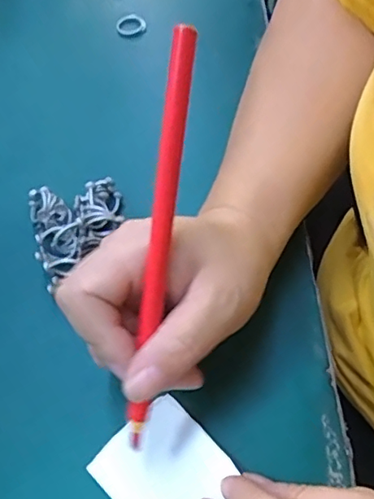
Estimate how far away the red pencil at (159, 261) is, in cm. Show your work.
Edge pixels: (186, 25), (135, 447)
Real size across the view ≈ 17.0 cm
Size in pixels = sqrt((186 - 135)^2 + (447 - 25)^2) = 425 px
Focal length ≈ 530 px
Distance = focal length * real size / size in pixels = 530 * 17.0 / 425 = 21.2 cm
